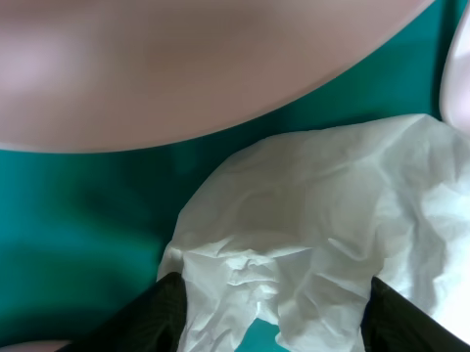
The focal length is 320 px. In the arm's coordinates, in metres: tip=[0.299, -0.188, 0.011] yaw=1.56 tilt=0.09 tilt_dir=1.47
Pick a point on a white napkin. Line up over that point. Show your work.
White napkin: at (381, 198)
Spot straight below the gripper: (271, 289)
Gap right in the picture: about 0.029 m
Gap up in the picture: about 0.030 m
Picture right, in the arm's axes = (cos(yaw), sin(yaw)) = (cos(1.56), sin(1.56)) = (0.011, 1.000)
Picture up, in the arm's axes = (-sin(yaw), cos(yaw)) = (-1.000, 0.011)
Move = gap right * picture right + gap up * picture up = 0.029 * (0.011, 1.000) + 0.030 * (-1.000, 0.011) = (-0.030, 0.029) m
Goal = tip + move = (0.299, -0.188) + (-0.030, 0.029) = (0.269, -0.159) m
Length of the move = sqrt((-0.030)^2 + 0.029^2) = 0.042 m
Already lined up (within 0.02 m)? 0.042 >= 0.02, so no
